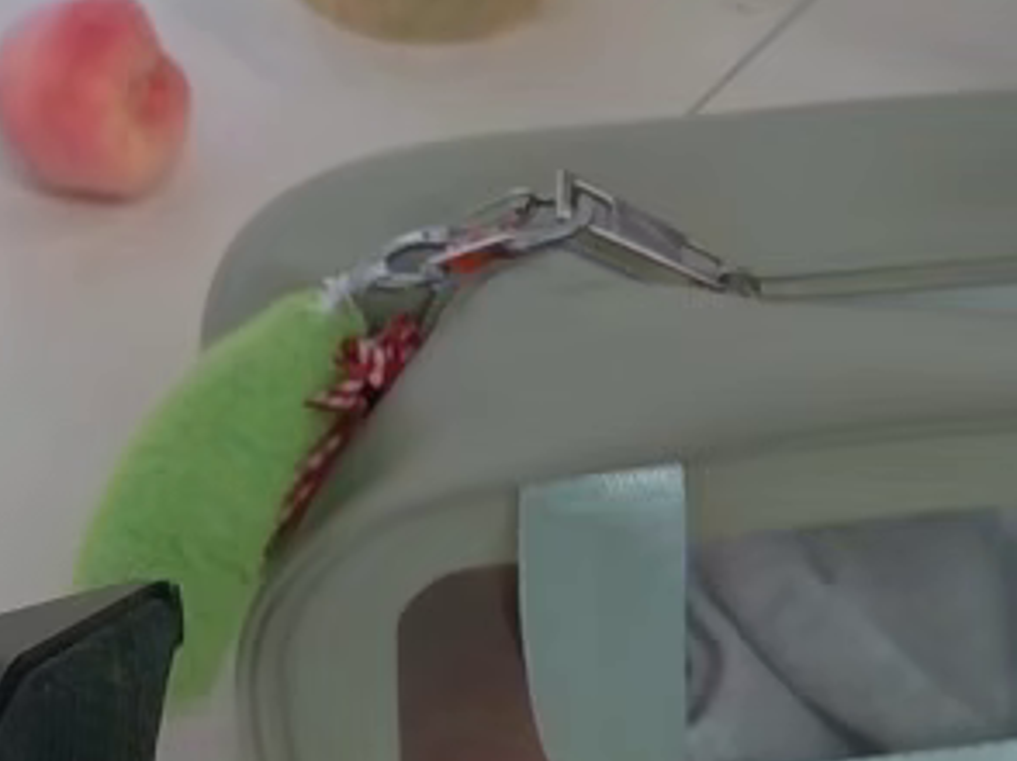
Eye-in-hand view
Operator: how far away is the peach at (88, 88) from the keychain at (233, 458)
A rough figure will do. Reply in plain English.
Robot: Just about 27 centimetres.
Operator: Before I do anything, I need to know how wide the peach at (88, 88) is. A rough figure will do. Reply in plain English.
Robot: Best guess: 6 centimetres.
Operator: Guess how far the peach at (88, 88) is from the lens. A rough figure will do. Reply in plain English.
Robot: Approximately 40 centimetres.
